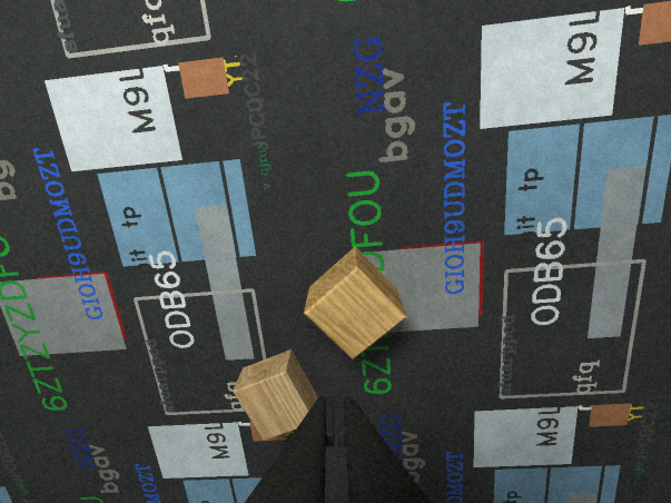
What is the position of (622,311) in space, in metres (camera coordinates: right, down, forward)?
(0.152, 0.032, 0.198)

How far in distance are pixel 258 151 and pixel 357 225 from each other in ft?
0.201

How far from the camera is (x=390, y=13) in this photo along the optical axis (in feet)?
0.522

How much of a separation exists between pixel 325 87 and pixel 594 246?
0.510ft

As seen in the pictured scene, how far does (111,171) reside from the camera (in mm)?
183

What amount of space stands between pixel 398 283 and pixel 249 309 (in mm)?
84

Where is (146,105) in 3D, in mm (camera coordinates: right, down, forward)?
(-91, -70, 173)

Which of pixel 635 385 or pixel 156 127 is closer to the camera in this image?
pixel 156 127

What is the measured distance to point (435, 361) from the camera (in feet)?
0.692

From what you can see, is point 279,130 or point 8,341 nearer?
point 279,130

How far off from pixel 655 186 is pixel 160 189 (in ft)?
0.797

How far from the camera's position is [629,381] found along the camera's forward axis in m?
0.211

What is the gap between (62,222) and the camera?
19.2 centimetres

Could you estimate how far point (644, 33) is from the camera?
0.522ft

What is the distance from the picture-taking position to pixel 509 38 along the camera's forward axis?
0.161m

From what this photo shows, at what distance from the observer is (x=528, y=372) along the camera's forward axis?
21.1 cm

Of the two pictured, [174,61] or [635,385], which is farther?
[635,385]

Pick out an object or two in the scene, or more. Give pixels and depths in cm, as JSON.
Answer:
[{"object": "cube", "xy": [354, 304], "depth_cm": 16.5}, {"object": "block", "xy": [275, 394], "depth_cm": 19.4}]
